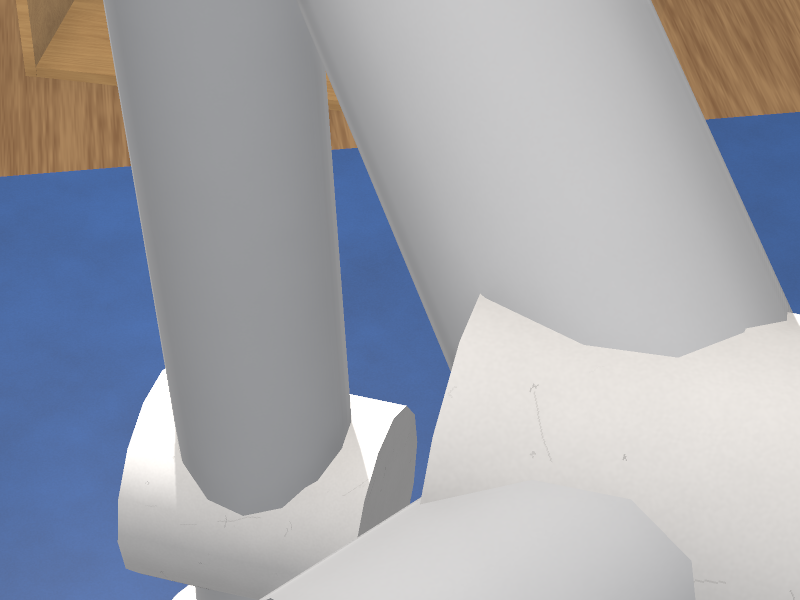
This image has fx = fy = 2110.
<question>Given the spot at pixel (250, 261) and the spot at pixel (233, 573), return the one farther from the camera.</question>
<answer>The spot at pixel (233, 573) lies farther out.</answer>
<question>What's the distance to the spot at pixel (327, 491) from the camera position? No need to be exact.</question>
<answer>I'd say 62 centimeters.</answer>
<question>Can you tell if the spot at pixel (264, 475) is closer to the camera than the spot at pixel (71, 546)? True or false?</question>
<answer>True.</answer>
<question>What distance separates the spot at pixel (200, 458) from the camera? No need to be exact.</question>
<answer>That's 62 centimeters.</answer>
